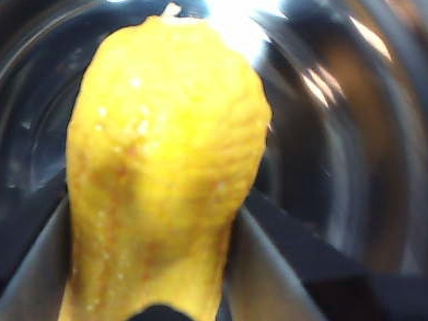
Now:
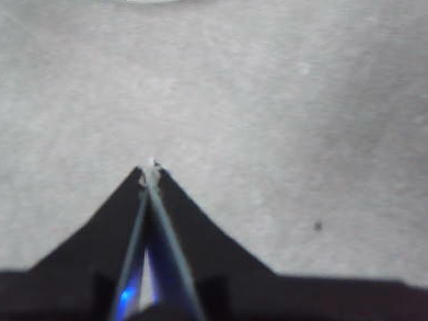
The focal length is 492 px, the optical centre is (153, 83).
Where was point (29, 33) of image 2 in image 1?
out of view
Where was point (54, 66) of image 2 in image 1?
out of view
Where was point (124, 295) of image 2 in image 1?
on the gripper
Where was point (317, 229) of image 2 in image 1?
out of view
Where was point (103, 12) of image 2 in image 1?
out of view
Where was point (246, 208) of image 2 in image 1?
out of view
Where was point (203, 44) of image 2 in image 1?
out of view
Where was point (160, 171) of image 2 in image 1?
on the gripper
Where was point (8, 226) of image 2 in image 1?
out of view
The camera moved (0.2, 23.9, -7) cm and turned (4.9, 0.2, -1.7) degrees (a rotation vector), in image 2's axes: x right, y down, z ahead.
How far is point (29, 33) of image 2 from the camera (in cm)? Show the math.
Same point in image 1: out of view, so can't triangulate
Depth ≈ 34.4 cm
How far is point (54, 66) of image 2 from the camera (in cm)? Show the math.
Same point in image 1: out of view, so can't triangulate
Depth ≈ 33.6 cm
